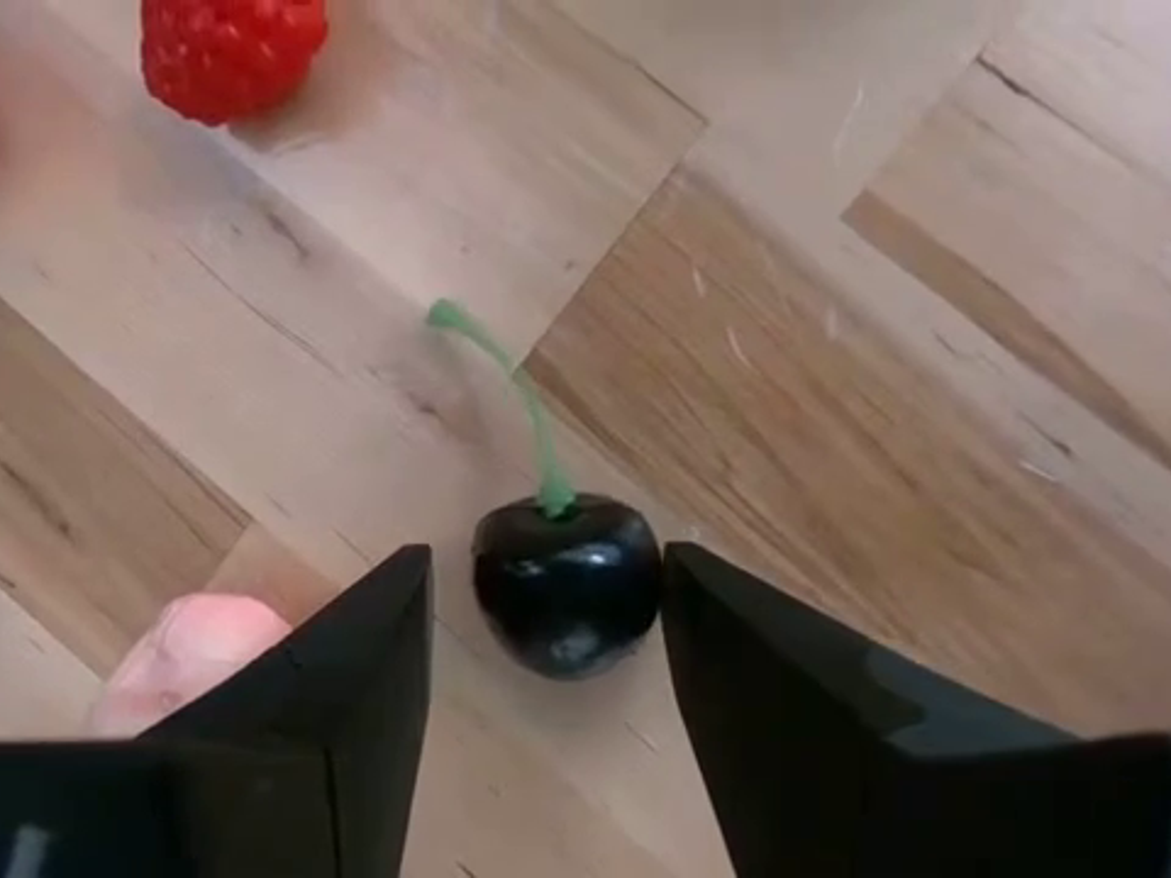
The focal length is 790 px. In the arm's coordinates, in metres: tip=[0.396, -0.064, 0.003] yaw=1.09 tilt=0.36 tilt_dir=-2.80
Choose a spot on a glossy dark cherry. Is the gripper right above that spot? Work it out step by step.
Glossy dark cherry: pixel (564, 581)
Going straight down, the gripper lands at: (560, 574)
Offset right in the image ≈ 0.001 m
Offset up in the image ≈ 0.000 m
Image right, in the arm's axes = (cos(yaw), sin(yaw)) = (cos(1.09), sin(1.09)) = (0.462, 0.887)
Image up, in the arm's axes = (-sin(yaw), cos(yaw)) = (-0.887, 0.462)
Move = offset right × image right + offset up × image up = 0.001 × (0.462, 0.887) + 0.000 × (-0.887, 0.462) = (0.000, 0.001) m
Target = tip + move = (0.396, -0.064) + (0.000, 0.001) = (0.396, -0.063) m
Length of the move = √(0.000² + 0.001²) = 0.001 m
Lined up (within 0.02 m)? 0.001 < 0.02, so yes
